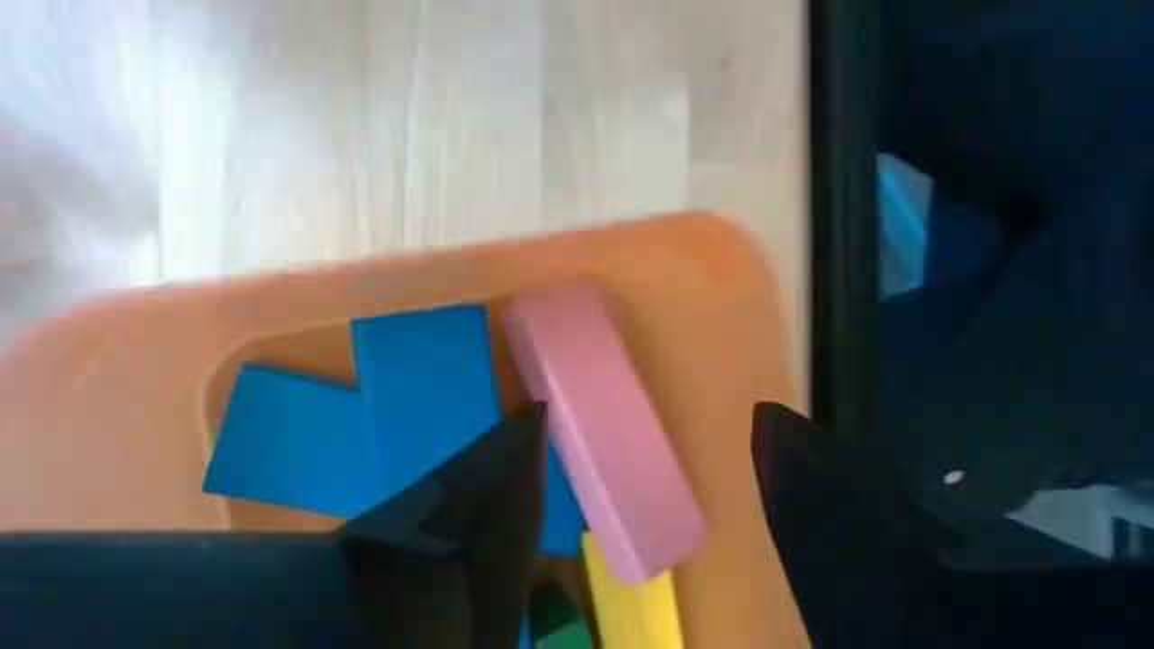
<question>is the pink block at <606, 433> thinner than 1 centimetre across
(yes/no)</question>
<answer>No</answer>
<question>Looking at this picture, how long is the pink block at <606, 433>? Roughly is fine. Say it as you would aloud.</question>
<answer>Seven centimetres</answer>
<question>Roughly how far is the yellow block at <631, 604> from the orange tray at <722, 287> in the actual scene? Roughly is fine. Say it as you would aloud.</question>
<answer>Nine centimetres</answer>
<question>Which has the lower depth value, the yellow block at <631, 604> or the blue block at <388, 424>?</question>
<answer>The blue block</answer>
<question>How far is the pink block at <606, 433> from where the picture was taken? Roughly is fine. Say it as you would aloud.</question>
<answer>Thirteen centimetres</answer>
